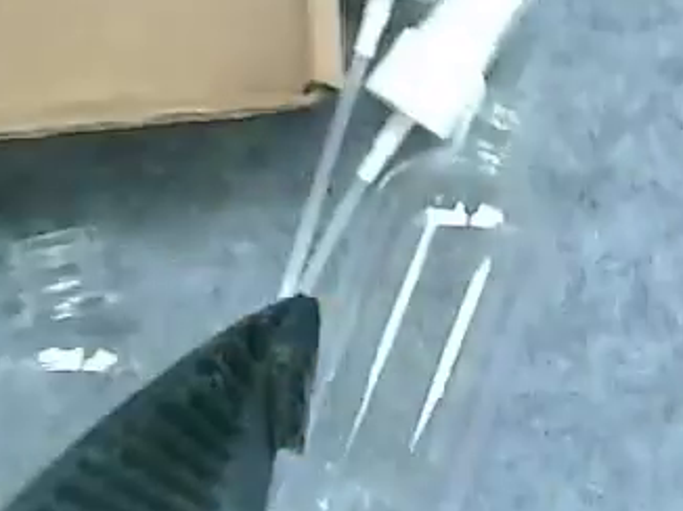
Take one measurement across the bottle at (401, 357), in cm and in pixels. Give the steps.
Actual size ~ 4.0 cm
Edges: (333, 335), (494, 388)
Size in the image = sqrt((494 - 333)**2 + (388 - 335)**2) = 169 px
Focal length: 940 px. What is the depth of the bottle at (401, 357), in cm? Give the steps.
Distance = focal length * actual size / size in the image = 940 * 4.0 / 169 = 22.2 cm
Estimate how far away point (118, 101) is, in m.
0.223
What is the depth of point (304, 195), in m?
0.224
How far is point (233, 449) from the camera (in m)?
0.099
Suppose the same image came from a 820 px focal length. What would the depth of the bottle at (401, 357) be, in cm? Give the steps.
Distance = focal length * actual size / size in the image = 820 * 4.0 / 169 = 19.4 cm
